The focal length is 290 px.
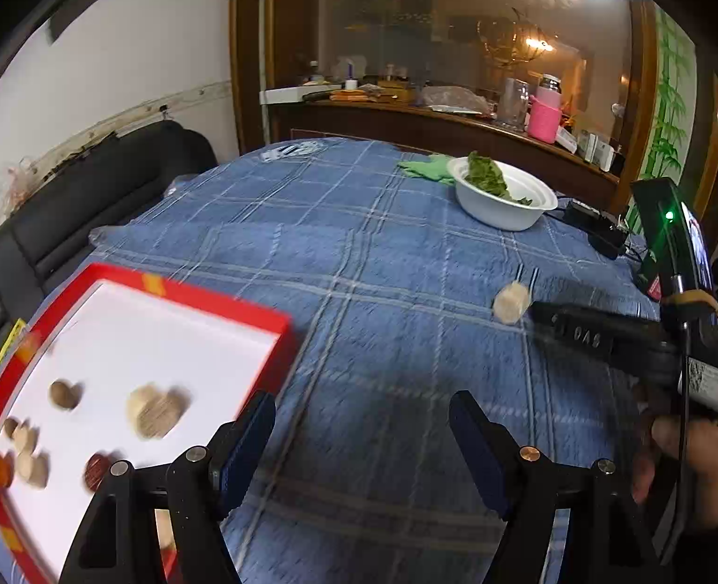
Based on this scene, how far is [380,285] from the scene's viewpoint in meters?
0.229

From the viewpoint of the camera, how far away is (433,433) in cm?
14.0

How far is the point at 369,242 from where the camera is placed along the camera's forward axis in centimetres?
26.4

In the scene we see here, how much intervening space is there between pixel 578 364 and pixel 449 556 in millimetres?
171

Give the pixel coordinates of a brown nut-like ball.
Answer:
[63, 395]

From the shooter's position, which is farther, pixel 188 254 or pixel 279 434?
pixel 188 254

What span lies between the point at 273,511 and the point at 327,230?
0.728ft

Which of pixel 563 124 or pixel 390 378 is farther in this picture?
pixel 563 124

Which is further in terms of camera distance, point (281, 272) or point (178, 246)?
point (178, 246)

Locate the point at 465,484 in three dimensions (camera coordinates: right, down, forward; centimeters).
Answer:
(5.6, 9.7, 11.7)

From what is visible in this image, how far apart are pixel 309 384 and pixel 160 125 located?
4.148 feet

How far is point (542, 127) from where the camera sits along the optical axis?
1.695ft

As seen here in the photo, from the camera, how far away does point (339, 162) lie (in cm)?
45.6

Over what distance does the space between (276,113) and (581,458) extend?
1.250m

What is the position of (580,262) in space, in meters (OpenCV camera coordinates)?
(0.278, -0.045, 0.285)

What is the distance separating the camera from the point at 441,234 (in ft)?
0.976

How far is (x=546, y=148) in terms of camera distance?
52.8cm

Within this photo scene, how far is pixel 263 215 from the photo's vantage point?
12.46 inches
